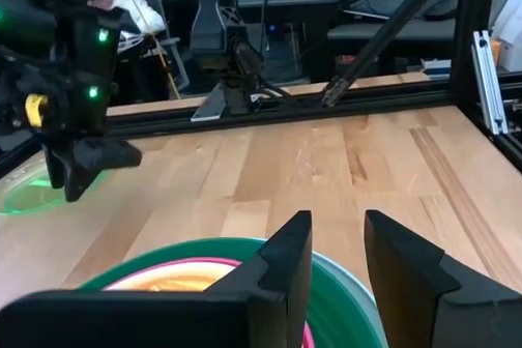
Operator: Is the dark green plate at (338,320) right of the gripper or left of it? Return JSON.
Robot: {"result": "right"}
Operator: How far does the camera sit from the dark green plate at (338,320) in inches? Return JSON.
Robot: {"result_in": 8.6}
Operator: Looking at the wrist camera feed, what's the up/down separation between the dark green plate at (338,320) and the gripper's pointing line in inches? Return JSON. Use signs: + is down.
Robot: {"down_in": 4.5}
